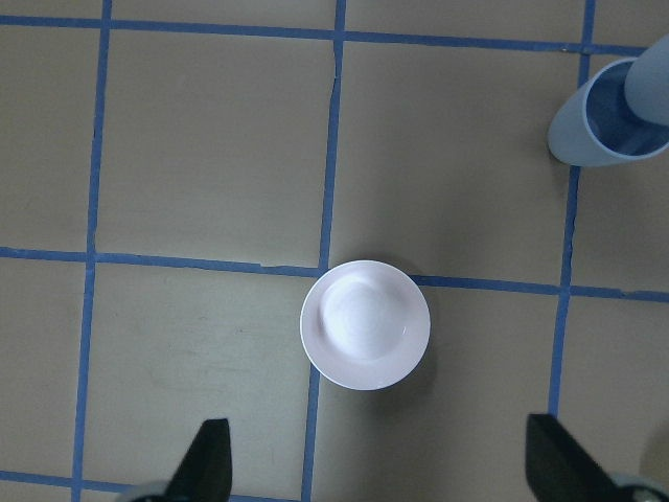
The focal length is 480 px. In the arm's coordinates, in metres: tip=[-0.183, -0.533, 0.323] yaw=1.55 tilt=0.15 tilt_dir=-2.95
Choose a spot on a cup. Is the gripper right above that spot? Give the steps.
Cup: pixel (579, 141)
Where the gripper would land: (363, 319)
Offset right in the picture ≈ 0.183 m
Offset up in the picture ≈ 0.153 m
Picture right, in the arm's axes = (cos(yaw), sin(yaw)) = (cos(1.55), sin(1.55)) = (0.021, 1.000)
Picture up, in the arm's axes = (-sin(yaw), cos(yaw)) = (-1.000, 0.021)
Move = offset right · picture right + offset up · picture up = 0.183 · (0.021, 1.000) + 0.153 · (-1.000, 0.021) = (-0.149, 0.186) m
New position = tip + move = (-0.183, -0.533) + (-0.149, 0.186) = (-0.332, -0.347) m
Distance to move = √((-0.149)² + 0.186²) = 0.238 m
Lined up (within 0.02 m)? 0.238 ≥ 0.02, so no
